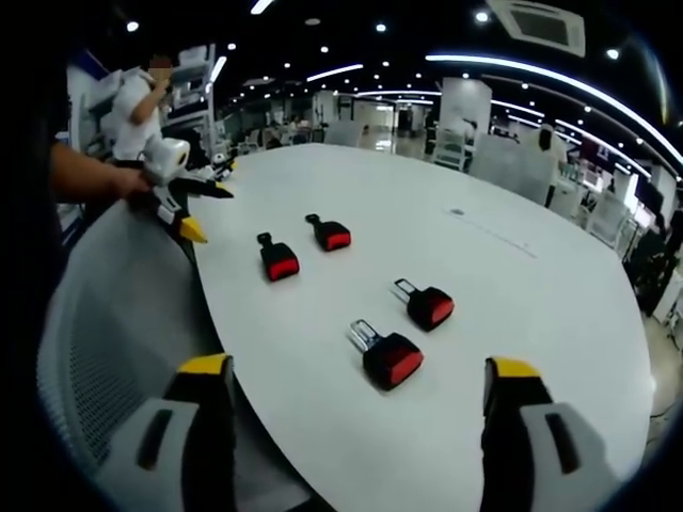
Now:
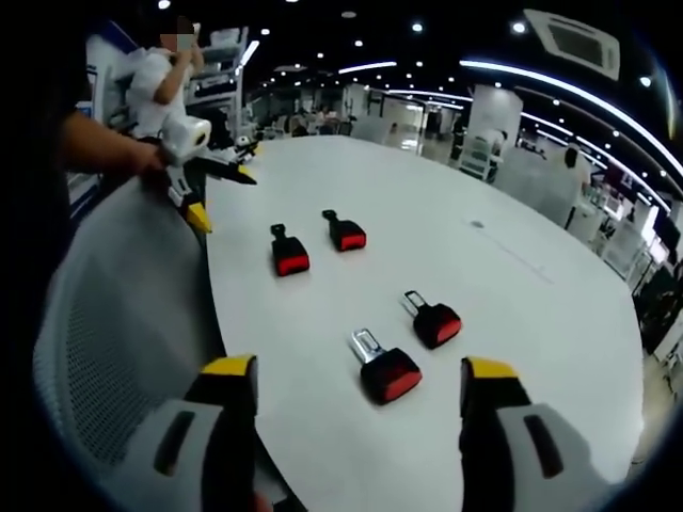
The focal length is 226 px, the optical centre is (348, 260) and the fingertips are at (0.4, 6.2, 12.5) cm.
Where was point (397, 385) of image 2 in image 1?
[401, 369]
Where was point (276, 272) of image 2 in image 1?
[268, 277]
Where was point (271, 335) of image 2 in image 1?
[269, 338]
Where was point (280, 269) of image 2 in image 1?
[271, 274]
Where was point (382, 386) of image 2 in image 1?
[386, 372]
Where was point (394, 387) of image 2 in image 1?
[398, 371]
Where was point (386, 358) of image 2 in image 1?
[386, 345]
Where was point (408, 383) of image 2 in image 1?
[411, 366]
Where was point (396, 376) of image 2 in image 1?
[398, 360]
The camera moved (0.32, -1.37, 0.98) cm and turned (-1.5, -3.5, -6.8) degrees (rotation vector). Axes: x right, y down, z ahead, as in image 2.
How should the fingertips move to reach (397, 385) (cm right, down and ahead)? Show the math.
Match in image 1: (401, 369)
Lens distortion: too large to triangulate
Estimated depth ≈ 18.2 cm
Right of the camera ≈ 4.5 cm
Down from the camera ≈ 11.5 cm
Offset = (right, down, depth) − fingertips = (4.5, 11.5, 18.2) − (0.4, 6.2, 12.5) = (4.1, 5.3, 5.7) cm
Between the fingers? no
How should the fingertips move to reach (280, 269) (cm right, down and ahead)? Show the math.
Match in image 1: (271, 274)
Lens distortion: small
With the camera's turn undone = (271, 274) rotated by (1.5, 3.5, 6.8) degrees = (285, 260)
Shift in y = 260 − 269 = -9 px, too small to triangulate
Estimated depth ≈ 30.9 cm
Right of the camera ≈ -9.7 cm
Down from the camera ≈ 1.2 cm
Offset = (right, down, depth) − fingertips = (-9.7, 1.2, 30.9) − (0.4, 6.2, 12.5) = (-10.1, -5.0, 18.4) cm
Between the fingers? no
